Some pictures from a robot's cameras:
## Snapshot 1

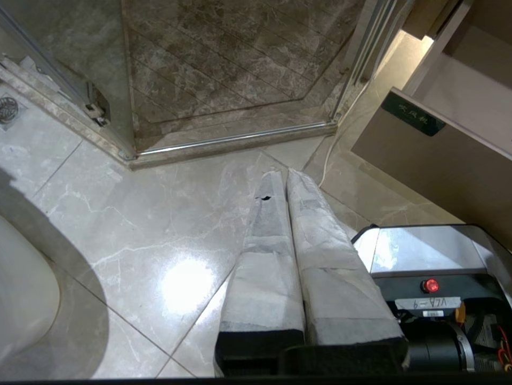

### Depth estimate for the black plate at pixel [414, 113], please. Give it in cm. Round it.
52 cm

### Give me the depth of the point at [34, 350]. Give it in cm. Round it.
82 cm

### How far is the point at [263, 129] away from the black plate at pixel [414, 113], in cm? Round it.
48 cm

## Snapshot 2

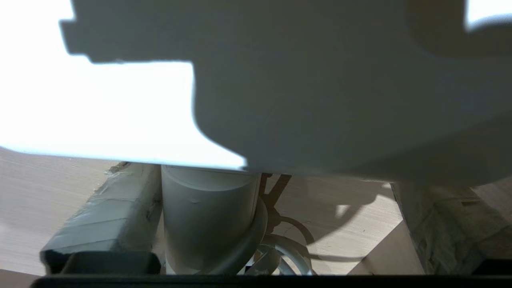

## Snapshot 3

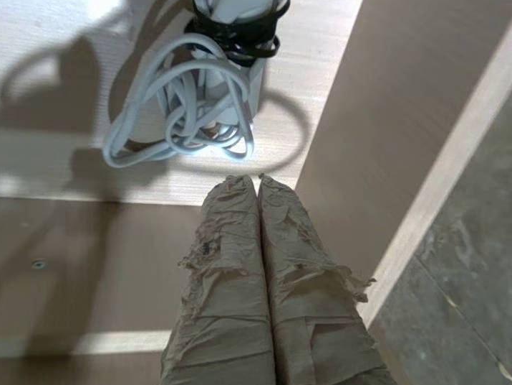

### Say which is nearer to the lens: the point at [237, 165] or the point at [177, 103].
the point at [177, 103]

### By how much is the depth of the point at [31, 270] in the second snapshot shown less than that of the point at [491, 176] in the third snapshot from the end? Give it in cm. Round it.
37 cm

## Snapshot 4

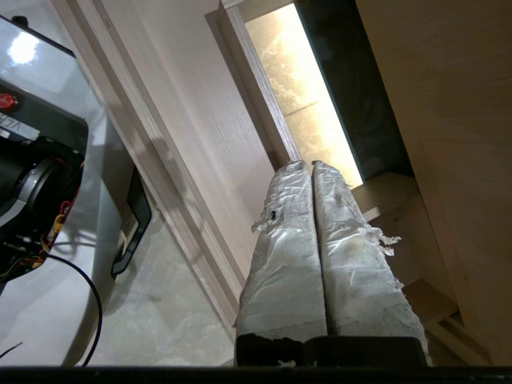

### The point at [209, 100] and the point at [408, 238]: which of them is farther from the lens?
the point at [408, 238]

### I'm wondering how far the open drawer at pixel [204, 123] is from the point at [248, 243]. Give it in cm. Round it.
22 cm

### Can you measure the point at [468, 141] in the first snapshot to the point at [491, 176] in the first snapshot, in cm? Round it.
9 cm

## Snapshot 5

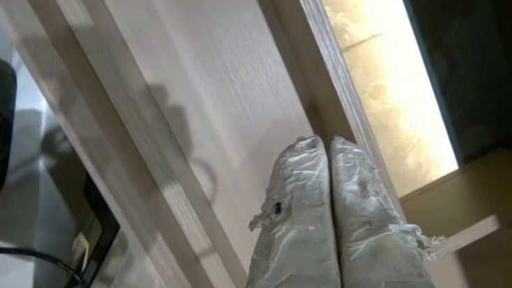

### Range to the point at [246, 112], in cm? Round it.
46 cm

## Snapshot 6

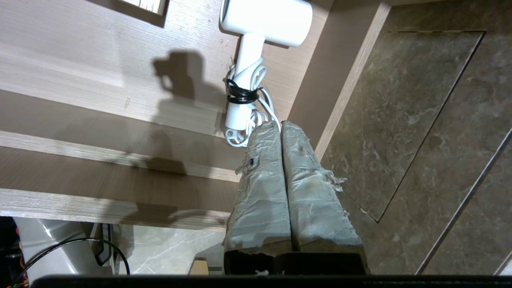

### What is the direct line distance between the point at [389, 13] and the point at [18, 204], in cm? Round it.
55 cm

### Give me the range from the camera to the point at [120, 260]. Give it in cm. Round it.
65 cm

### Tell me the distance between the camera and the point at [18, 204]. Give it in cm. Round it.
23 cm

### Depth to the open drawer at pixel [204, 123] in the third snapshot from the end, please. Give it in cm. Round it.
57 cm

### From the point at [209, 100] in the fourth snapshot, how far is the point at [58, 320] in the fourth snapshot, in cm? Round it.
50 cm

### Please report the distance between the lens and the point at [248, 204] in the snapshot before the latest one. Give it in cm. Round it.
48 cm

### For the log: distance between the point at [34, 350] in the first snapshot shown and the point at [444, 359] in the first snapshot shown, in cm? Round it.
90 cm

